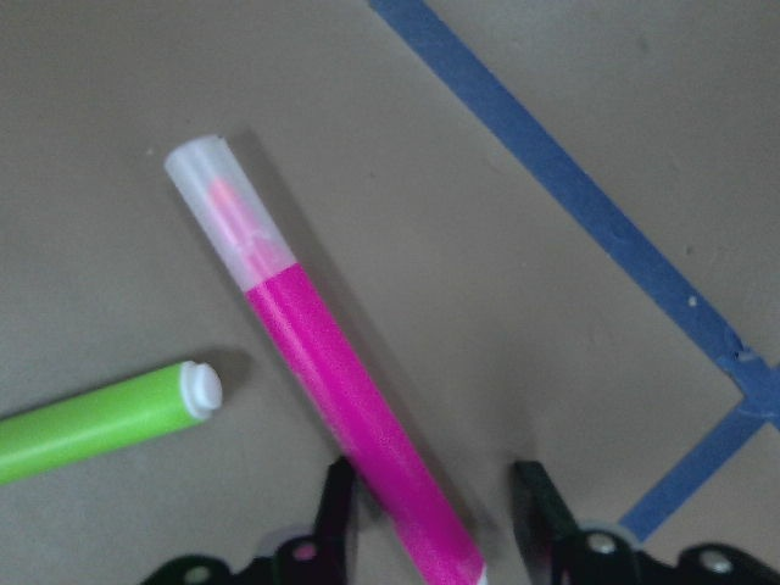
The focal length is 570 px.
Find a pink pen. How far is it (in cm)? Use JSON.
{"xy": [204, 170], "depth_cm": 12.8}
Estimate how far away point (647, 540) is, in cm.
15.2
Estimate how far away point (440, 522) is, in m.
0.136
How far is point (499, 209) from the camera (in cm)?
14.2
